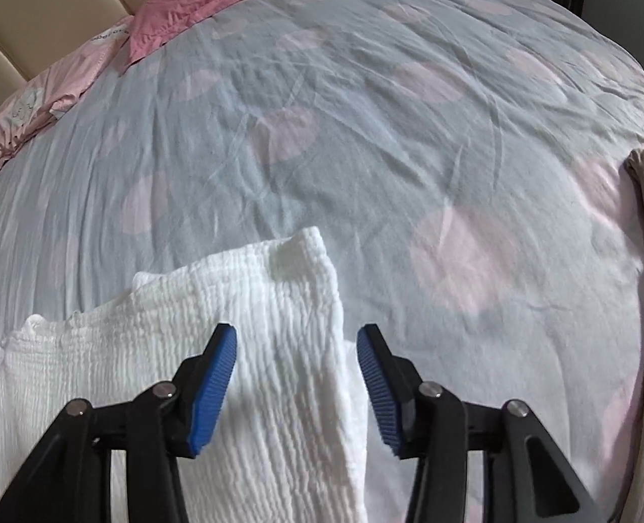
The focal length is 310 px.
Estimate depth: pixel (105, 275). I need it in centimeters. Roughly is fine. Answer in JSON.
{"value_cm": 24}
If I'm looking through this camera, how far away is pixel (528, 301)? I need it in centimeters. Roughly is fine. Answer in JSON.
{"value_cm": 16}
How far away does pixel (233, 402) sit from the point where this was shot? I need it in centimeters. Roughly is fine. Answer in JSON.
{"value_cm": 16}
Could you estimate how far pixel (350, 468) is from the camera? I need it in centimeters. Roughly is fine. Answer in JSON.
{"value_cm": 13}
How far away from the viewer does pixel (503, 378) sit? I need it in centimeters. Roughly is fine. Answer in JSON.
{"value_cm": 15}
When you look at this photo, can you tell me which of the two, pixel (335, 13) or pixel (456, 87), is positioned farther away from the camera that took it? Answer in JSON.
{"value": "pixel (335, 13)"}
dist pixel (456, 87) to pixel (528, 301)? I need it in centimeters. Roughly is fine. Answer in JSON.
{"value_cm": 20}
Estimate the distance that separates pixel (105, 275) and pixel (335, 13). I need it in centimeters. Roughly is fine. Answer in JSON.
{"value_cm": 44}
